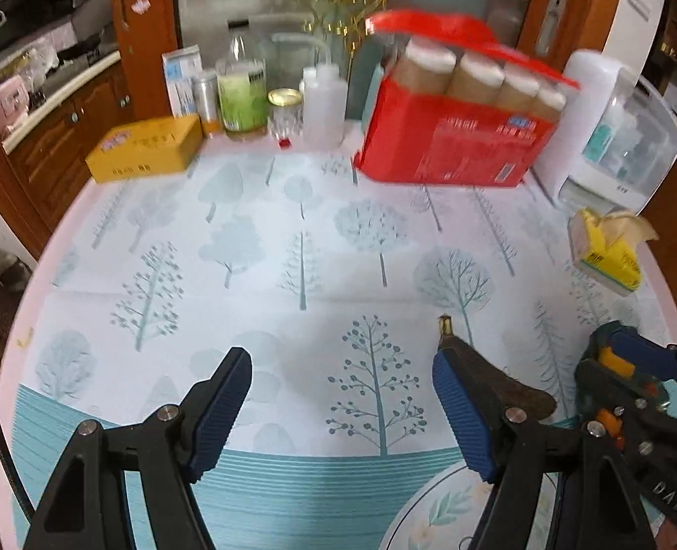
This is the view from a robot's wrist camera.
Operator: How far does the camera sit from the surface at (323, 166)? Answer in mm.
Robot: About 395 mm.
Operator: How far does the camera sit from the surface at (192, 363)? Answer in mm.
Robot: About 232 mm.
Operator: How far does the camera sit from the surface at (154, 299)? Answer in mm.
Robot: About 261 mm.
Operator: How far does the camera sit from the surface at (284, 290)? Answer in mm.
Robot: About 282 mm.
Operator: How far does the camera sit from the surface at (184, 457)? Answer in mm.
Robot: About 60 mm.
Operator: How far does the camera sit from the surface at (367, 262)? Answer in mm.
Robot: About 309 mm.
